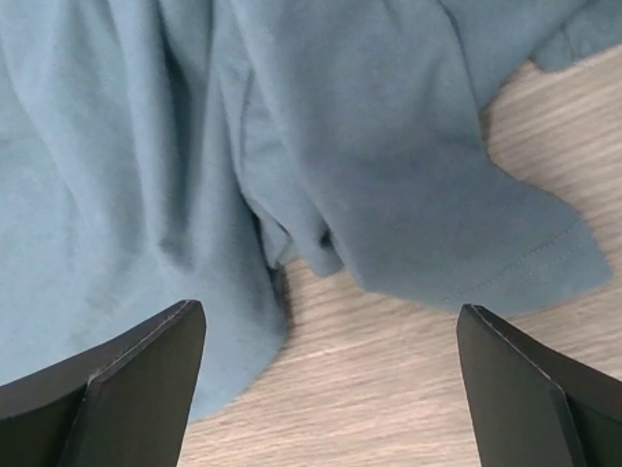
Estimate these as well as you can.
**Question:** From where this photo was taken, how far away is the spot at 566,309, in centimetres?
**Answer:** 17.6

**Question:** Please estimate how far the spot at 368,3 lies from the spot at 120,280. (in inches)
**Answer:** 7.2

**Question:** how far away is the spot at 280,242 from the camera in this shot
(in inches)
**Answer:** 8.3

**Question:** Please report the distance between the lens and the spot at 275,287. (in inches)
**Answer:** 8.8

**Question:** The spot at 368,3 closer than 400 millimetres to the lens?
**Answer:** yes

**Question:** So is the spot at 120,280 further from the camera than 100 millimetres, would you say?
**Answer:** yes

